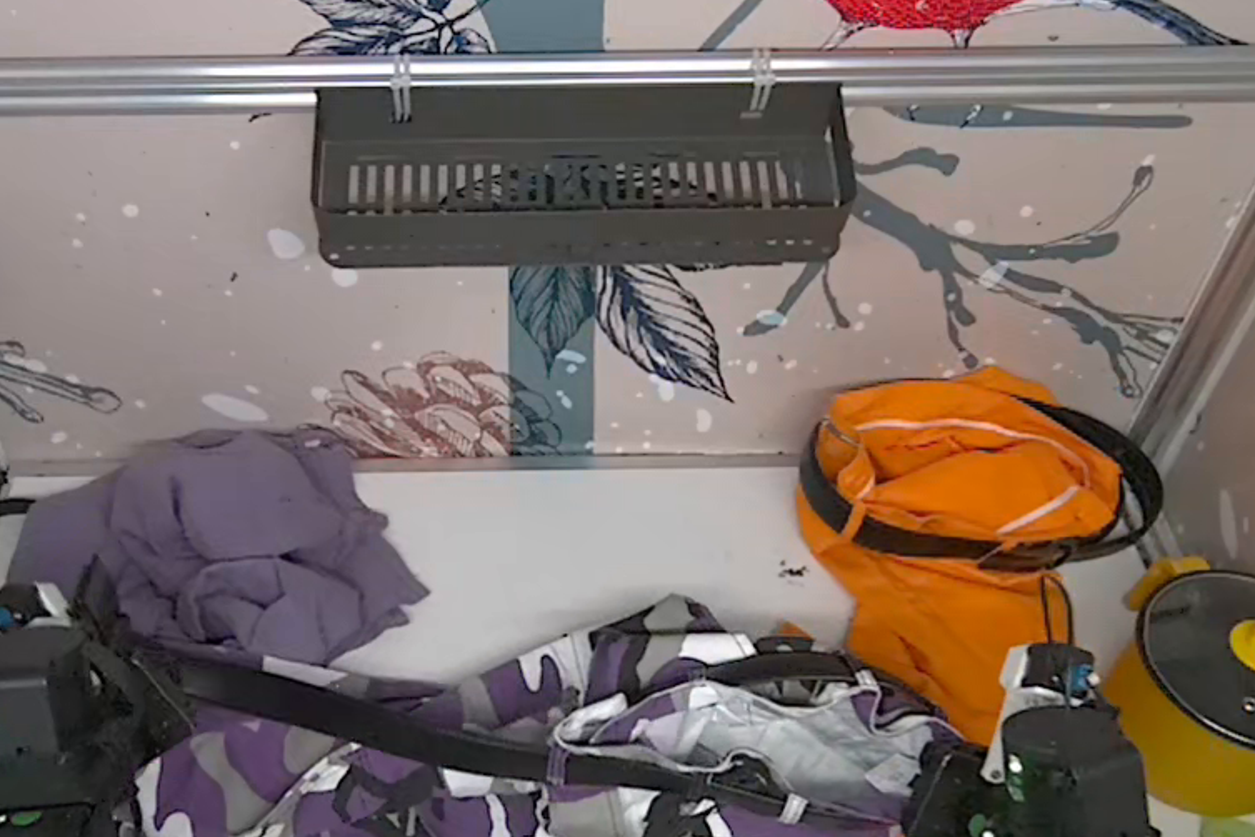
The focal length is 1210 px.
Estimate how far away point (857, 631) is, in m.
1.09
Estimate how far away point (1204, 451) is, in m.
1.19
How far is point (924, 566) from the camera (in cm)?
111.1
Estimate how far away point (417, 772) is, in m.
0.94
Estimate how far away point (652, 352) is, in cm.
119.2
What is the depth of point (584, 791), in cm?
85.5
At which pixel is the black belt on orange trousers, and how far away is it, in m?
(1085, 544), 1.101 m
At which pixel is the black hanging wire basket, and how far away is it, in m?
(404, 177), 0.958 m
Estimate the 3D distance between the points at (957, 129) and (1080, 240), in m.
0.18
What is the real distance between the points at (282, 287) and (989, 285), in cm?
66.0
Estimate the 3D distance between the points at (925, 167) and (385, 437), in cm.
57.0
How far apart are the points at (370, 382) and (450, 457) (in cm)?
12.3
